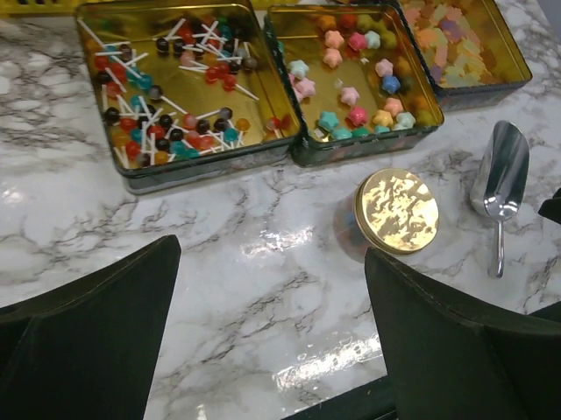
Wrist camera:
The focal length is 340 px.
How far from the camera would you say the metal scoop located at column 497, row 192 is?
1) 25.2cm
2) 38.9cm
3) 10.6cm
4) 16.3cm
2
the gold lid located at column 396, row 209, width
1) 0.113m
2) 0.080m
2
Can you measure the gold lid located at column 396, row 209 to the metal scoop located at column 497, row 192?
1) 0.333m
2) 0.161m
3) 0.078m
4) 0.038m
2
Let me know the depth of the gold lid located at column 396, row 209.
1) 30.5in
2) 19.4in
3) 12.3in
3
